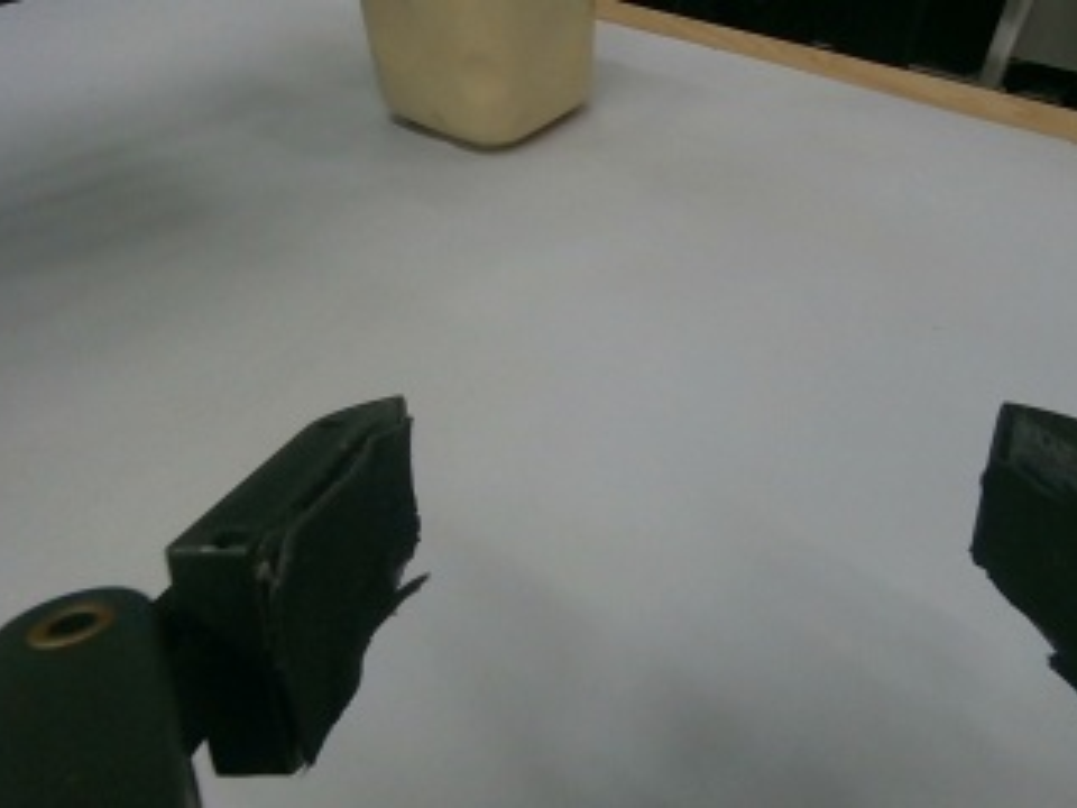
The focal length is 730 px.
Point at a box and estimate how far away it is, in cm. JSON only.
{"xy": [482, 65], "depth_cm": 29.7}
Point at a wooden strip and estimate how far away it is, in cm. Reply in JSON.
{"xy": [950, 92], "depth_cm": 44.1}
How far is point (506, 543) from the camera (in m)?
0.184
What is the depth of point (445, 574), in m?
0.177
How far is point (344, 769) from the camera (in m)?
0.145
